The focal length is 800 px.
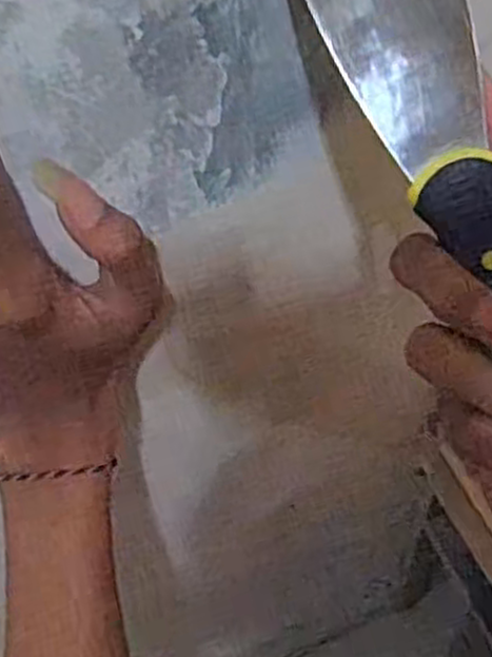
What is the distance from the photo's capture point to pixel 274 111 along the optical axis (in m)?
0.317

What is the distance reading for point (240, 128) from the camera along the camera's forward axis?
0.317 meters

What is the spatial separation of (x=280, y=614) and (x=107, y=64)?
0.982 meters

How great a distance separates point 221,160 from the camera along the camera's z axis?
328 mm

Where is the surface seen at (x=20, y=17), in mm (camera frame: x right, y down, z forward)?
(-65, -91, 247)

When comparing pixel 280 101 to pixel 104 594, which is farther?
pixel 104 594

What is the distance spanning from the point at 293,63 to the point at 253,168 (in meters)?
0.050

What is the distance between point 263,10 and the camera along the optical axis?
0.278 metres

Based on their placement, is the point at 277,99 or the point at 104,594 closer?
the point at 277,99

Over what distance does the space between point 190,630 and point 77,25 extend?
0.989m

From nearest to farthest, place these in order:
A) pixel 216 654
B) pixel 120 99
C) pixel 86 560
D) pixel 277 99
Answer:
1. pixel 120 99
2. pixel 277 99
3. pixel 86 560
4. pixel 216 654

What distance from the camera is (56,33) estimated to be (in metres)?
0.255

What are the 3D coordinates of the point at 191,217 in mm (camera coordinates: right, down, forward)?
(-23, -47, 348)

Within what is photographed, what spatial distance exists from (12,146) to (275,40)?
9.9 cm

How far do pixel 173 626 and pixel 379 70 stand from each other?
0.968 meters

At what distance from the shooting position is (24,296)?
11.47 inches

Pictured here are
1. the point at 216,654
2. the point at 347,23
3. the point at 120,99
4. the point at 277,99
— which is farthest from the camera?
the point at 216,654

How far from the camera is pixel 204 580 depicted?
1.109 metres

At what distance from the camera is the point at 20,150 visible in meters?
0.284

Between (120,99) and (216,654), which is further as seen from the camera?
(216,654)

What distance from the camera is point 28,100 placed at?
0.885 ft

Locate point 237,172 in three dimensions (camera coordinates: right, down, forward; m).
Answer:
(-0.003, -0.064, 0.336)

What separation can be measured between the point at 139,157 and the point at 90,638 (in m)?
0.213
